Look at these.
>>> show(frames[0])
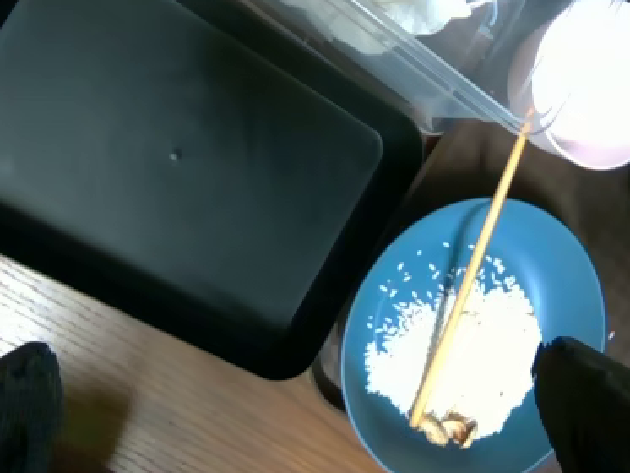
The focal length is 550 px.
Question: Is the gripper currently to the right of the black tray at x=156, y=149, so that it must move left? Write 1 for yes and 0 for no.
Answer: 1

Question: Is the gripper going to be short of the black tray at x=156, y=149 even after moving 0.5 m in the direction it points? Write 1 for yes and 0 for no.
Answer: 0

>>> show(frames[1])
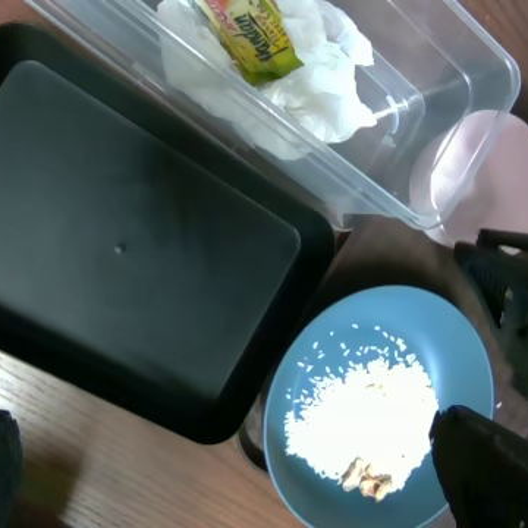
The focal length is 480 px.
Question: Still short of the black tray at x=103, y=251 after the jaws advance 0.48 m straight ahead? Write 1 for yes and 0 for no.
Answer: 0

